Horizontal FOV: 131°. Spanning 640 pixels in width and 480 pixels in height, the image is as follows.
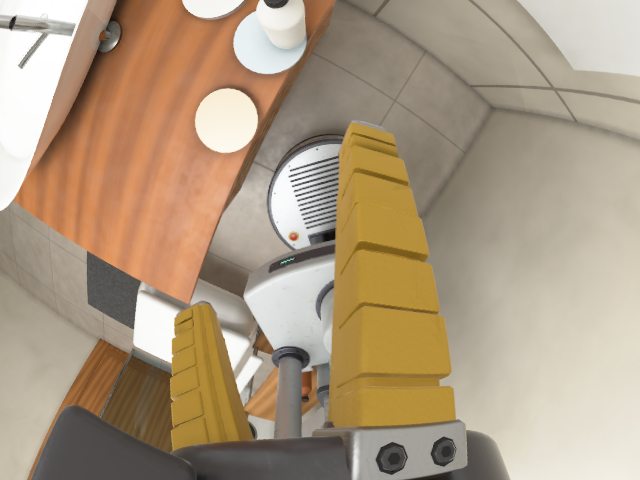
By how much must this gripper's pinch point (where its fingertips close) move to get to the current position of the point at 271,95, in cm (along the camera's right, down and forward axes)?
(-8.3, -27.1, 29.6)

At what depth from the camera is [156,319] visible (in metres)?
1.062

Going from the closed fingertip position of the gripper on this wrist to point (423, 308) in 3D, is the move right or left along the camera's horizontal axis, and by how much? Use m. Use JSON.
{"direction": "right", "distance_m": 0.020}

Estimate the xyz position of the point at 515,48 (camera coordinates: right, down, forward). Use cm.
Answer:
(62.4, -61.1, 58.9)

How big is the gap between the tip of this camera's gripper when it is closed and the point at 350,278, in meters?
0.087

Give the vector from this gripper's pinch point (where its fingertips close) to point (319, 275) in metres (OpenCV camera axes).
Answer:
(0.000, 0.043, 0.362)

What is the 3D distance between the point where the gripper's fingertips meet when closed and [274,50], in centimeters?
42.3

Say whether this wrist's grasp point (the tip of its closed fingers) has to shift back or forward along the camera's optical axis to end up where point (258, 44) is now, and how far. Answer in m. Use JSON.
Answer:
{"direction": "forward", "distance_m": 0.240}

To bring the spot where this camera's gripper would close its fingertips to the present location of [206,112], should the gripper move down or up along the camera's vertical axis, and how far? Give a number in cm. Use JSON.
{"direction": "up", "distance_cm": 24.5}

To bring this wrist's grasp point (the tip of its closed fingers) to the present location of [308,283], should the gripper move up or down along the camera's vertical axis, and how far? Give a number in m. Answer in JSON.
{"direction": "down", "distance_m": 0.058}

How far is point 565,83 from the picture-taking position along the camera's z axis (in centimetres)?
53.9

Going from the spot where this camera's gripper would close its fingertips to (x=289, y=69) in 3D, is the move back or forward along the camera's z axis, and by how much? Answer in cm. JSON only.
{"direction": "forward", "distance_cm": 27.6}

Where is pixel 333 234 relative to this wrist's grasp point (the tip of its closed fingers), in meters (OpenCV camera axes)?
(0.059, -0.045, 1.058)

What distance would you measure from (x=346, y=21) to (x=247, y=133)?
102.2cm

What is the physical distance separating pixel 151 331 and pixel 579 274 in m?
1.654

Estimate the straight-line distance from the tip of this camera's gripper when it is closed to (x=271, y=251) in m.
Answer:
1.439

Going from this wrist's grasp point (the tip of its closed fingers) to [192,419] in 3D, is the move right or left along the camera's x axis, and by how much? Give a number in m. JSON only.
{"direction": "left", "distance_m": 0.042}

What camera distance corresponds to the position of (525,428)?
0.489 metres

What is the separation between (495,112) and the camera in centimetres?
116.1

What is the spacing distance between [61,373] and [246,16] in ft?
9.037
